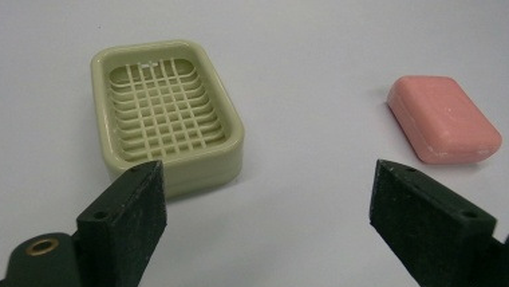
I need the width of the pink soap bar. About 3.3 in.
Before I do anything, I need to know how wide the soap dish is. About 3.3 in.
How far would I have to move to get from the pink soap bar @ (x=454, y=137) to the soap dish @ (x=168, y=118) in a straight line? About 7.9 in.
